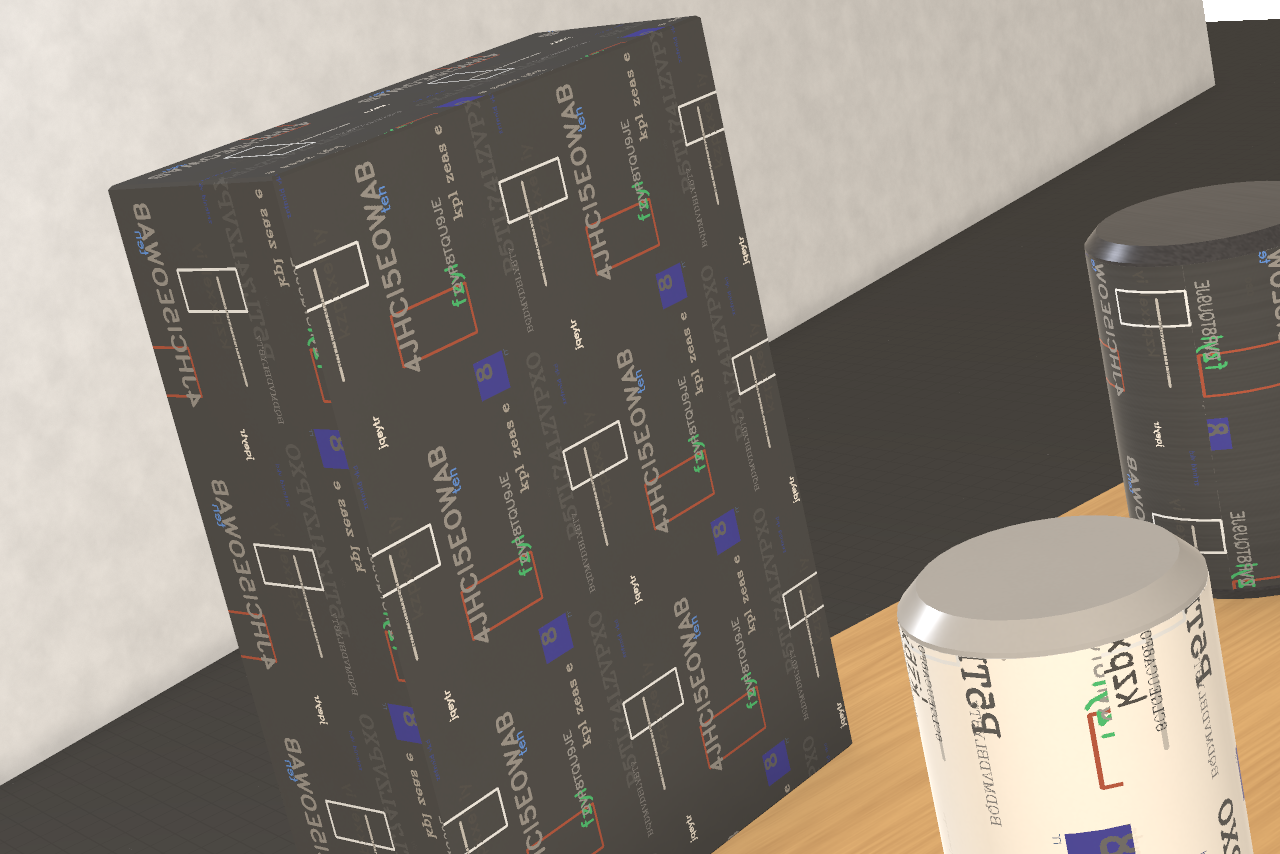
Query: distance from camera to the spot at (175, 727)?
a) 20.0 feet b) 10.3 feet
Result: b)
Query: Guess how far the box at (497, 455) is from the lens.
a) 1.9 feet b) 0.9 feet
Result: a)
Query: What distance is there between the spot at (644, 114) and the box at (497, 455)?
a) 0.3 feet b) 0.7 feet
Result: a)
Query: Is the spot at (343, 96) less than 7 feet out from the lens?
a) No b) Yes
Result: a)
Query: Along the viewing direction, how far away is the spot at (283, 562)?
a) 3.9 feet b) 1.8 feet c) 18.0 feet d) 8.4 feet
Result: b)
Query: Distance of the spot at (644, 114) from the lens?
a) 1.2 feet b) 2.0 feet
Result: b)
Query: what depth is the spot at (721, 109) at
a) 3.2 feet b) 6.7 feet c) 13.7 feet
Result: c)
